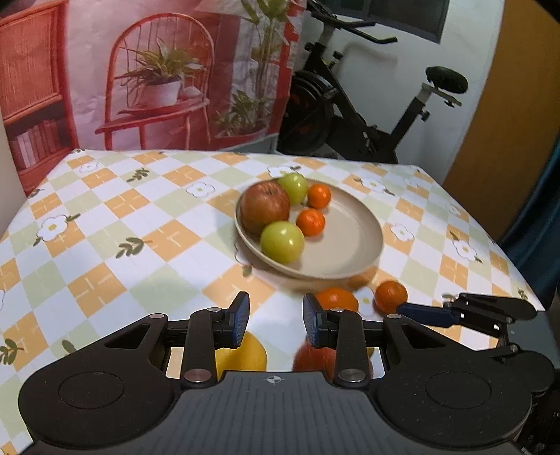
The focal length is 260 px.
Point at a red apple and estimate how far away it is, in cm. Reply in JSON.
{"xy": [265, 203], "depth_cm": 29.1}
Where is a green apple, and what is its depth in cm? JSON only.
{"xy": [282, 240], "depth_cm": 26.7}
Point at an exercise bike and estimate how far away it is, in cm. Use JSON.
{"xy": [315, 92], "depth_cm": 119.8}
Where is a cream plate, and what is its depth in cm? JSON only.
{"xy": [349, 247], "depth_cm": 33.1}
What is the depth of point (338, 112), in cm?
125.6
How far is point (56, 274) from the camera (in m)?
0.225
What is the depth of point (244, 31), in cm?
79.4
